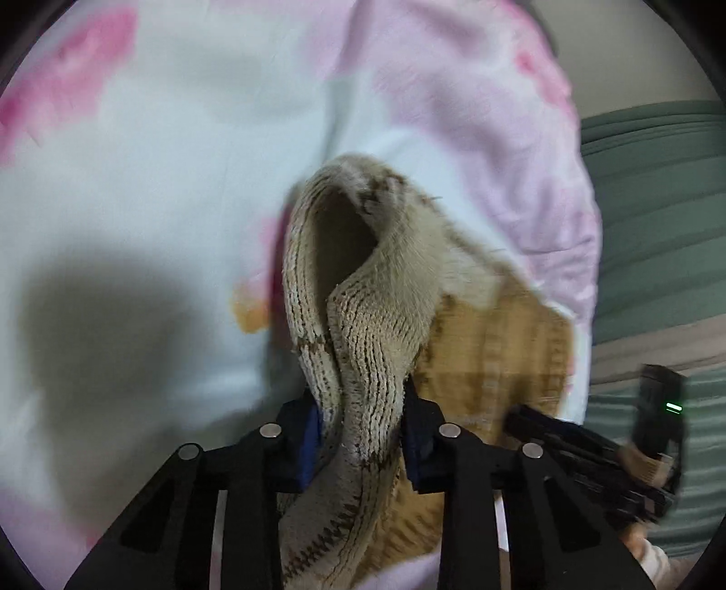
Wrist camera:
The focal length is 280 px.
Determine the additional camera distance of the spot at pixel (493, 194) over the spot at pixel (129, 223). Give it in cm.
13.2 cm farther.
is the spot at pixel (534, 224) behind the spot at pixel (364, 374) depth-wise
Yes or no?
yes
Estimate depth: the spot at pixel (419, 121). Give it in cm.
Its depth is about 13.3 cm.
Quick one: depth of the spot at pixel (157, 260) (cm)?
About 8.0 cm.
